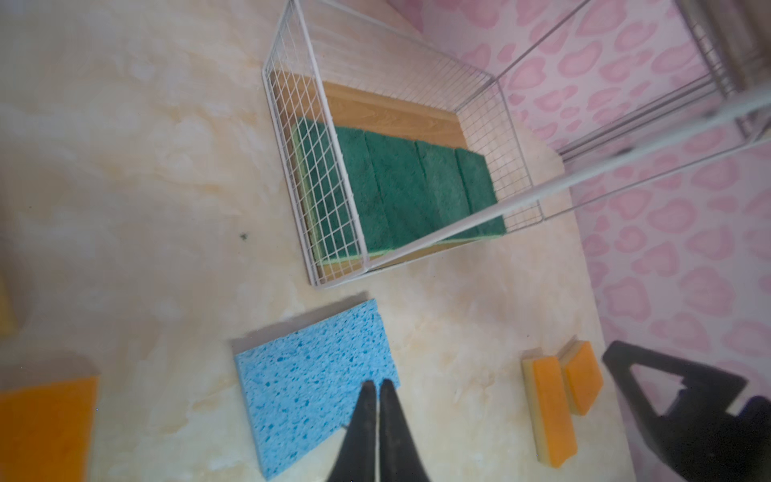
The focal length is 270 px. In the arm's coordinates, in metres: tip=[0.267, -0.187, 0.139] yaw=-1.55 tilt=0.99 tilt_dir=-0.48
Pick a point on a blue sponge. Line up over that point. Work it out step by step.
Blue sponge: pixel (303, 375)
Going straight down, the gripper lands at: (269, 375)
Gap right in the picture ≈ 0.025 m
Gap up in the picture ≈ -0.002 m
Picture right, in the arm's axes = (cos(yaw), sin(yaw)) = (cos(-1.55), sin(-1.55)) = (0.021, -1.000)
Picture up, in the arm's axes = (-sin(yaw), cos(yaw)) = (1.000, 0.021)
Move = gap right × picture right + gap up × picture up = 0.025 × (0.021, -1.000) + (-0.002) × (1.000, 0.021) = (-0.001, -0.025) m
Goal = tip + move = (0.267, -0.187) + (-0.001, -0.025) = (0.266, -0.212) m
Length of the move = √((-0.001)² + (-0.025)²) = 0.025 m
Already lined up (within 0.02 m)? 0.025 ≥ 0.02, so no
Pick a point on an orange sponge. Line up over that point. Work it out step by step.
Orange sponge: pixel (544, 387)
Going straight down, the gripper lands at: (269, 375)
Gap right in the picture ≈ 0.358 m
Gap up in the picture ≈ -0.031 m
Picture right, in the arm's axes = (cos(yaw), sin(yaw)) = (cos(-1.55), sin(-1.55)) = (0.021, -1.000)
Picture up, in the arm's axes = (-sin(yaw), cos(yaw)) = (1.000, 0.021)
Move = gap right × picture right + gap up × picture up = 0.358 × (0.021, -1.000) + (-0.031) × (1.000, 0.021) = (-0.023, -0.359) m
Goal = tip + move = (0.267, -0.187) + (-0.023, -0.359) = (0.244, -0.546) m
Length of the move = √((-0.023)² + (-0.359)²) = 0.360 m
Already lined up (within 0.02 m)? 0.360 ≥ 0.02, so no
